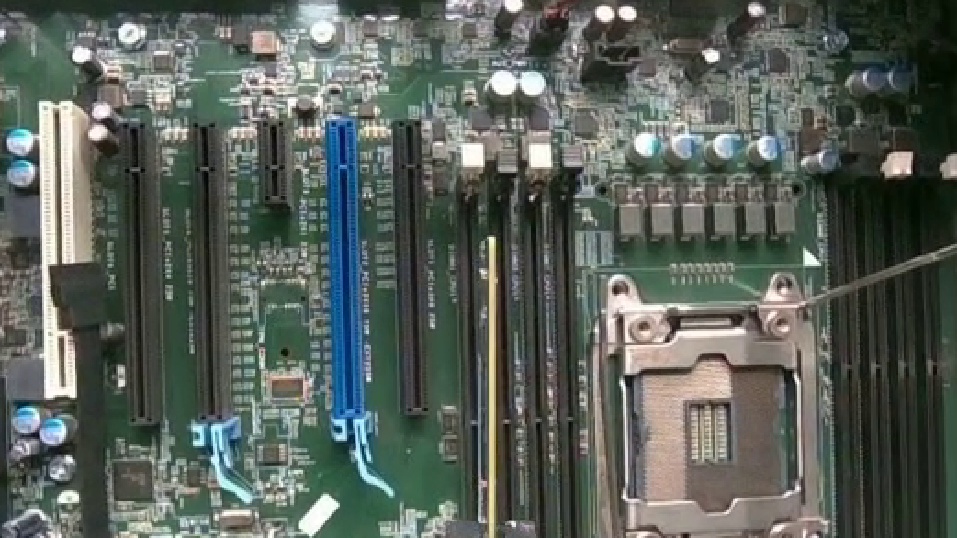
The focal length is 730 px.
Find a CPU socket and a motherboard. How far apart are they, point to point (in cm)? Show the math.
CPU socket: at (706, 388), depth ≈ 23.4 cm
Motherboard: at (452, 259), depth ≈ 22.9 cm
Offset across the image ≈ 9.2 cm
Depth offset = 23.4 - 22.9 = 0.5 cm
Distance = √(offset across the image² + depth offset²) = √(9.2² + 0.5²) = 9.2 cm
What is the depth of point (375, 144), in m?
0.228
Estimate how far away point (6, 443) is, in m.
0.215
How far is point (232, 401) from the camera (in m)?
0.223
